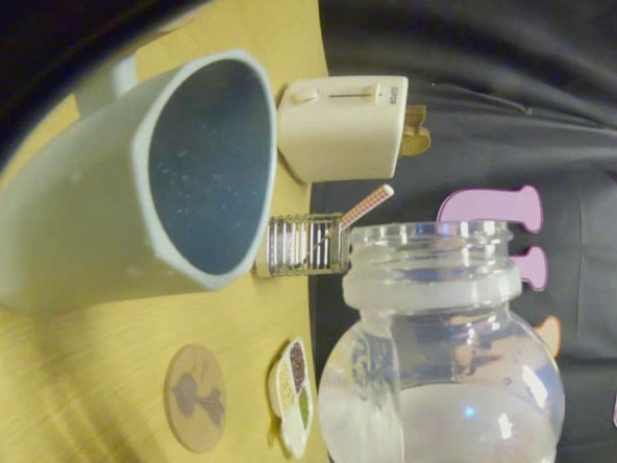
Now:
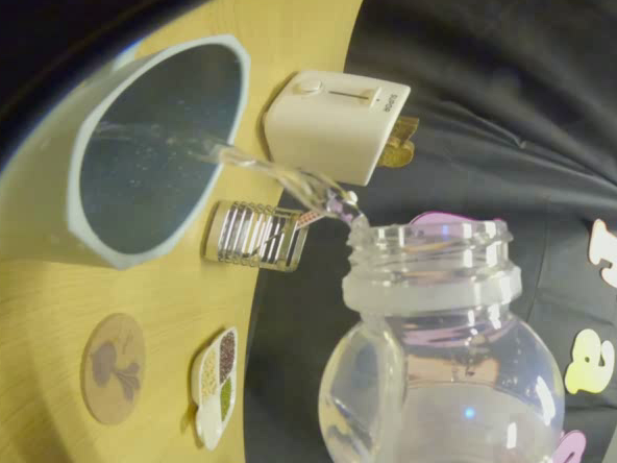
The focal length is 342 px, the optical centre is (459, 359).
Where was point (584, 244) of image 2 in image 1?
[616, 195]
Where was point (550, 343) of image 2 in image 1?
[608, 300]
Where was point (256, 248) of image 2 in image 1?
[305, 257]
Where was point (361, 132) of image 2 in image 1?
[374, 128]
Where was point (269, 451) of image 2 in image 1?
hidden
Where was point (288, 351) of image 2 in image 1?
hidden
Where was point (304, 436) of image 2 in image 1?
hidden
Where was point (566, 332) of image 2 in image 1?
out of view
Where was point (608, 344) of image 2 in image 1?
out of view
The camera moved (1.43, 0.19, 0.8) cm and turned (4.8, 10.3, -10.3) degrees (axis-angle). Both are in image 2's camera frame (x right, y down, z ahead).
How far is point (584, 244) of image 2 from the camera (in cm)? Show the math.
In image 1: (616, 195)
Lens distortion: too large to triangulate
Depth ≈ 110.7 cm
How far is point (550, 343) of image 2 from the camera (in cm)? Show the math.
In image 1: (608, 300)
Lens distortion: too large to triangulate
Depth ≈ 108.0 cm
